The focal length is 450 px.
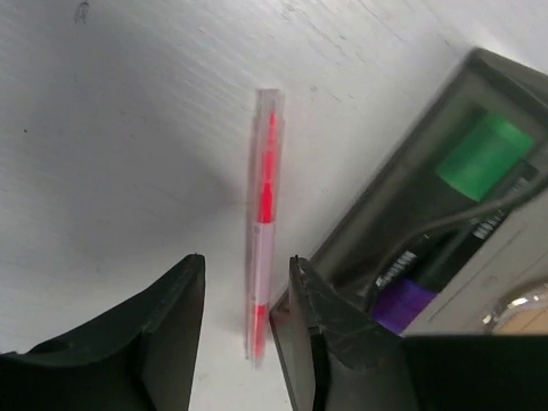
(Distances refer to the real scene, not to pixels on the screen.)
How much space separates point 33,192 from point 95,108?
40 mm

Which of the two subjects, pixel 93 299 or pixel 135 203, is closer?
pixel 135 203

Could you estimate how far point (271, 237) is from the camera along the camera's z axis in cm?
19.7

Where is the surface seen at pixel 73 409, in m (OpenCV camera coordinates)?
(-0.024, 0.025, 0.052)

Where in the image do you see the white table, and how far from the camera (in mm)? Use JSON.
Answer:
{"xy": [78, 166], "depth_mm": 157}

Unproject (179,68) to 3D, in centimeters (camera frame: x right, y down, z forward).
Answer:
(-3.1, -4.5, 14.7)

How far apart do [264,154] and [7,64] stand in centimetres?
9.0

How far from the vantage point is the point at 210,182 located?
175 mm

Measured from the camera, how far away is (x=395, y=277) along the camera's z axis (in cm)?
21.1

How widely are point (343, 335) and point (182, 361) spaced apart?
5.4cm

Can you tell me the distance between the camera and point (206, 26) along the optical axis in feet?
0.465

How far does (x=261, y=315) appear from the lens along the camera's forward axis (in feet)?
0.727

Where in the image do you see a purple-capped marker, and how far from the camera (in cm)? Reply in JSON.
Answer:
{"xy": [403, 301], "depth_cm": 21.8}

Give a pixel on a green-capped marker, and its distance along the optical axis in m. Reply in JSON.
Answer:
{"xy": [485, 154], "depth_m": 0.182}

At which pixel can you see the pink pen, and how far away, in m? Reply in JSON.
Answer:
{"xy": [264, 213], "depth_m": 0.186}

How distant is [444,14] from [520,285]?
18.2 cm

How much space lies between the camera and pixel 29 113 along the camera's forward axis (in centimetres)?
14.3

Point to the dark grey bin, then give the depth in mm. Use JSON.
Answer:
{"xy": [395, 178], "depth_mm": 194}

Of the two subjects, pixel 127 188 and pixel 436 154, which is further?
pixel 436 154

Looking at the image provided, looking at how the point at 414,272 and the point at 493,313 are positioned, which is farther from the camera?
the point at 493,313

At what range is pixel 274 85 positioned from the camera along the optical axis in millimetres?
159

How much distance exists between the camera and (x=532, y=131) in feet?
0.590
